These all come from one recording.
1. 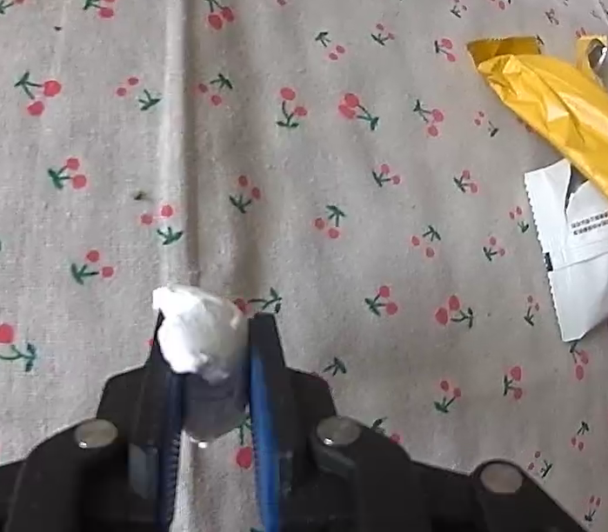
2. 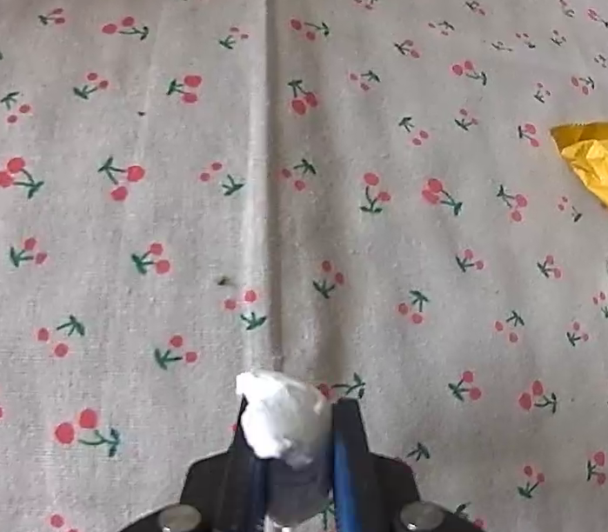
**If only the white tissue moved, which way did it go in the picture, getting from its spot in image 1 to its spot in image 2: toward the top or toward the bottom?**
Toward the bottom

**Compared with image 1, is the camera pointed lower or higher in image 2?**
Higher

